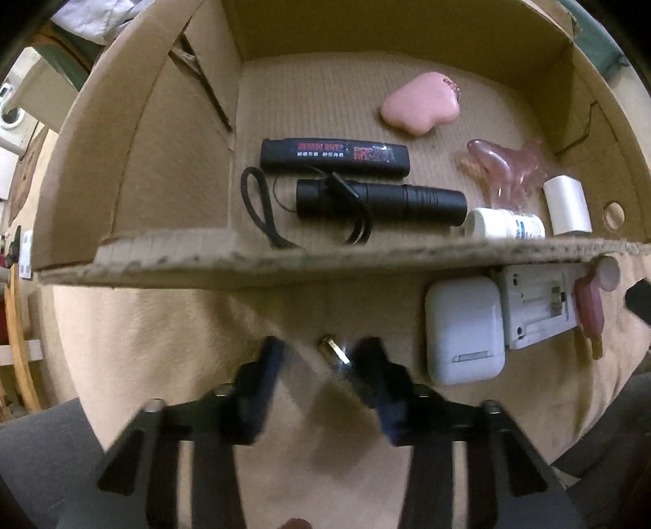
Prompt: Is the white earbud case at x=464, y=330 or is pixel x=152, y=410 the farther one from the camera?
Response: white earbud case at x=464, y=330

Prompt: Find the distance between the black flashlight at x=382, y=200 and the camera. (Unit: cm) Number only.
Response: 11.0

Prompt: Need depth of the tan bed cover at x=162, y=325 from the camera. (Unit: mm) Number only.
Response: 116

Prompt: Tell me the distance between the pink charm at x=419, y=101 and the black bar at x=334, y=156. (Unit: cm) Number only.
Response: 6.7

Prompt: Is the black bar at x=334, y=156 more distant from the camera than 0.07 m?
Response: yes

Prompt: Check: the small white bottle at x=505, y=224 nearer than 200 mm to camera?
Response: yes

